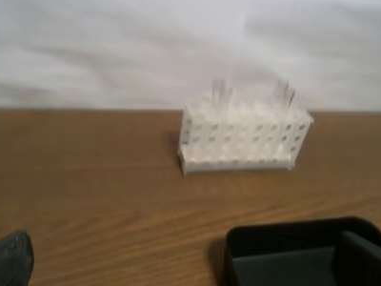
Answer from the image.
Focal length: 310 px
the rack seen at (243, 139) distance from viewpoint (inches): 17.5
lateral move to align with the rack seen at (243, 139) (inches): 2.7 right
